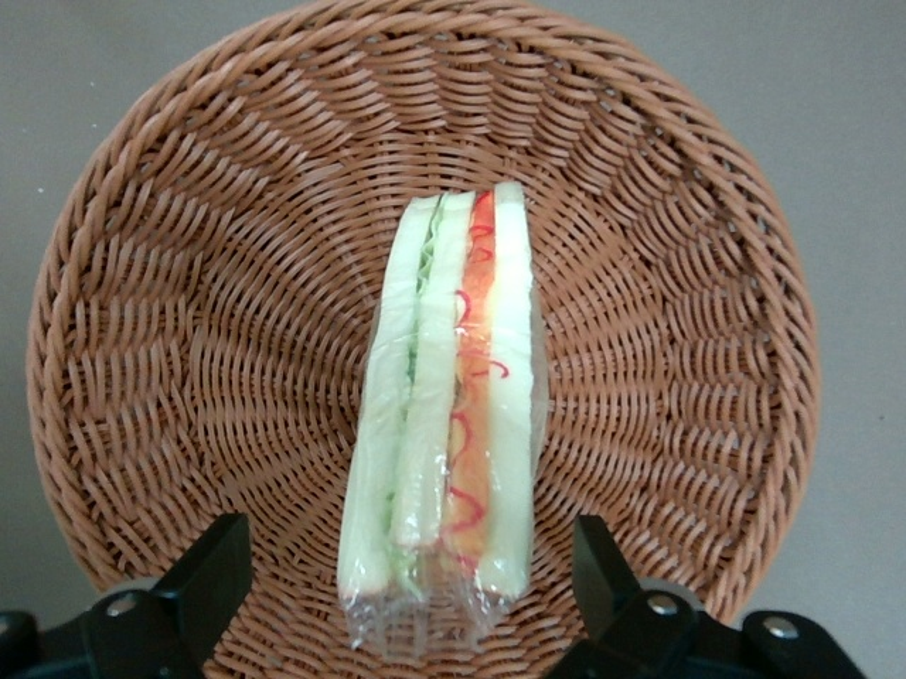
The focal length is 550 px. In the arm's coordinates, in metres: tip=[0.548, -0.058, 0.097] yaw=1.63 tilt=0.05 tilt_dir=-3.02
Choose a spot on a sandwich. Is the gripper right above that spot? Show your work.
Sandwich: at (445, 418)
Spot straight below the gripper: (416, 522)
Gap right in the image ≈ 0.009 m
Gap up in the image ≈ 0.034 m
Image right, in the arm's axes = (cos(yaw), sin(yaw)) = (cos(1.63), sin(1.63)) = (-0.059, 0.998)
Image up, in the arm's axes = (-sin(yaw), cos(yaw)) = (-0.998, -0.059)
Move = gap right × image right + gap up × image up = 0.009 × (-0.059, 0.998) + 0.034 × (-0.998, -0.059) = (-0.034, 0.007) m
Goal = tip + move = (0.548, -0.058) + (-0.034, 0.007) = (0.514, -0.051) m
Distance to move = √((-0.034)² + 0.007²) = 0.035 m
Lined up (within 0.02 m)? 0.035 ≥ 0.02, so no
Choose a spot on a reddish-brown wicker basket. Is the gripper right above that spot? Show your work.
Reddish-brown wicker basket: at (183, 285)
Spot straight below the gripper: (416, 522)
Gap right in the image ≈ -0.106 m
Gap up in the image ≈ 0.071 m
Image right, in the arm's axes = (cos(yaw), sin(yaw)) = (cos(1.63), sin(1.63)) = (-0.059, 0.998)
Image up, in the arm's axes = (-sin(yaw), cos(yaw)) = (-0.998, -0.059)
Move = gap right × image right + gap up × image up = -0.106 × (-0.059, 0.998) + 0.071 × (-0.998, -0.059) = (-0.065, -0.110) m
Goal = tip + move = (0.548, -0.058) + (-0.065, -0.110) = (0.483, -0.168) m
Distance to move = √((-0.065)² + (-0.110)²) = 0.128 m
Lined up (within 0.02 m)? 0.128 ≥ 0.02, so no
